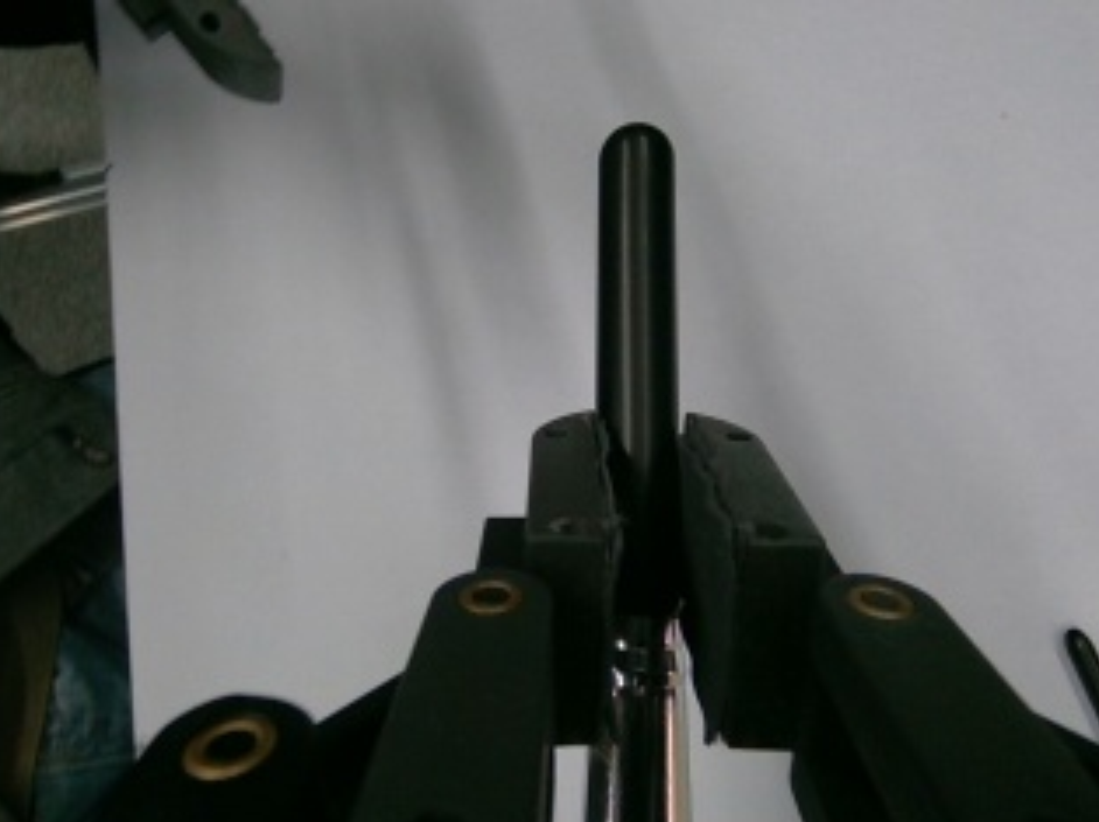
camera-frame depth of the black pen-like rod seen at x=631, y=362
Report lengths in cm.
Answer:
9.1 cm
